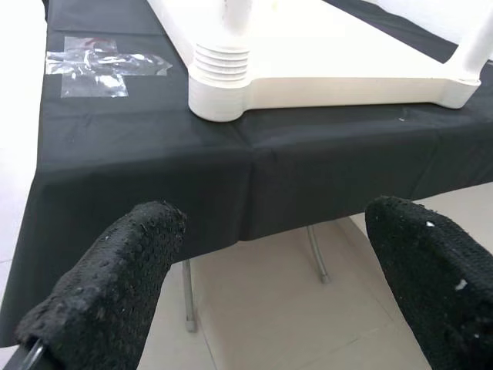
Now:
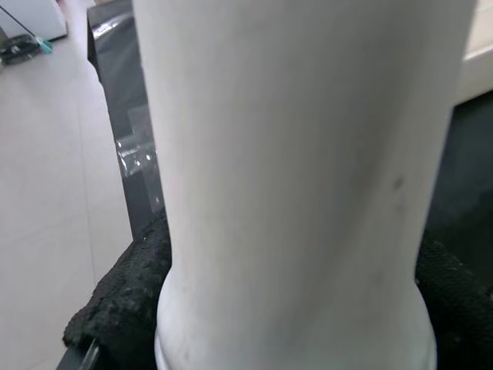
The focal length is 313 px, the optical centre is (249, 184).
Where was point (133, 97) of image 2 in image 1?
[74, 30]
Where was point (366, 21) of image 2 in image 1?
out of view
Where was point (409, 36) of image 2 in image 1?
out of view
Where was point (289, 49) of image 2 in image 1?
out of view
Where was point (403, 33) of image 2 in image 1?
out of view
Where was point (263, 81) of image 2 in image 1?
out of view
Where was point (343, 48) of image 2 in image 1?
out of view
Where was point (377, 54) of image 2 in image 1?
out of view
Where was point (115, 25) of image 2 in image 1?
out of view
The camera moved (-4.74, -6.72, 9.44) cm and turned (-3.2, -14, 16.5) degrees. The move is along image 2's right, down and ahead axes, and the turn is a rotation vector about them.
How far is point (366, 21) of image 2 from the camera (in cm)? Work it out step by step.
Match in image 1: out of view, so can't triangulate
Depth ≈ 5.0 cm
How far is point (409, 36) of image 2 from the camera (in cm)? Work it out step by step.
Match in image 1: out of view, so can't triangulate
Depth ≈ 5.2 cm
